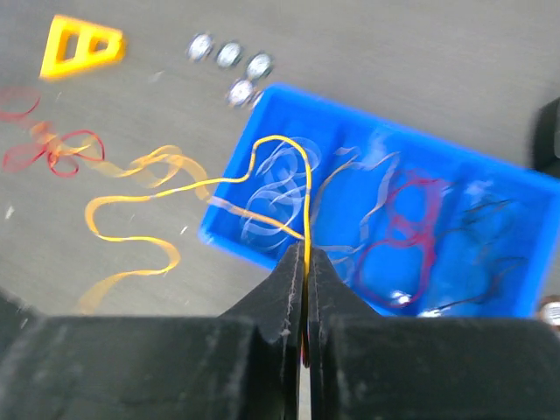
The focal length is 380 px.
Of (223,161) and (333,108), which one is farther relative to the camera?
(223,161)

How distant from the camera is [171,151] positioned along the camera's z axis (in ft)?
1.821

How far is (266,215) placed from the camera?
497mm

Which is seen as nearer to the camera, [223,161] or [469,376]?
[469,376]

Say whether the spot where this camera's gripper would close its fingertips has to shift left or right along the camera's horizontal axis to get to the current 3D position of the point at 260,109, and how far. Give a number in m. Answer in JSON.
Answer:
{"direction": "left", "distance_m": 0.032}

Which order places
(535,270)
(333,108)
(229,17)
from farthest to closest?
1. (229,17)
2. (333,108)
3. (535,270)

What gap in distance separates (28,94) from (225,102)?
1.066 feet

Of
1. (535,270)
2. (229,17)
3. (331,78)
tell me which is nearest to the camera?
(535,270)

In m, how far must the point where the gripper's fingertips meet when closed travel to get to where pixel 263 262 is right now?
0.264

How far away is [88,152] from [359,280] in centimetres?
43.3

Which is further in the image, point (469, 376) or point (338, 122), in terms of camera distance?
point (338, 122)

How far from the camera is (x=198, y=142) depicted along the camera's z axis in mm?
549

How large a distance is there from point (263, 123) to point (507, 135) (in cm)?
31.0

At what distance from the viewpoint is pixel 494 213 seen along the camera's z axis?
438 mm

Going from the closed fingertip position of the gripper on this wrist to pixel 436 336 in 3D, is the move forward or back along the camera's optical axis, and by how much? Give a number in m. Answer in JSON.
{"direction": "back", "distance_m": 0.117}

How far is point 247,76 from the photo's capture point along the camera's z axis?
0.552 m

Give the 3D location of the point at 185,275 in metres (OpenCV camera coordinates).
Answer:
(-0.124, 0.087, 0.515)

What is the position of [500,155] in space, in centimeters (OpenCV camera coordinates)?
(28.1, -7.0, 45.8)

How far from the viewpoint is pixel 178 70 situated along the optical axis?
0.579 meters

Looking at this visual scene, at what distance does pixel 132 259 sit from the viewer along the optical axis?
1.757 feet

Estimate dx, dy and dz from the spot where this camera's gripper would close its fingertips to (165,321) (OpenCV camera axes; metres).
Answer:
(-0.021, -0.007, -0.114)

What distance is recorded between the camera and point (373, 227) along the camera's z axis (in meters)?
0.470

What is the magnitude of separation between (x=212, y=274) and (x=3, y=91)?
460 millimetres

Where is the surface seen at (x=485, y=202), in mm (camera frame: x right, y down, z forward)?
(251, -9, 440)

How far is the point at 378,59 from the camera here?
51.6cm

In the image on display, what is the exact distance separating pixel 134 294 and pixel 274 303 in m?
0.487

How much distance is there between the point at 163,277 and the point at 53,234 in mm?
183
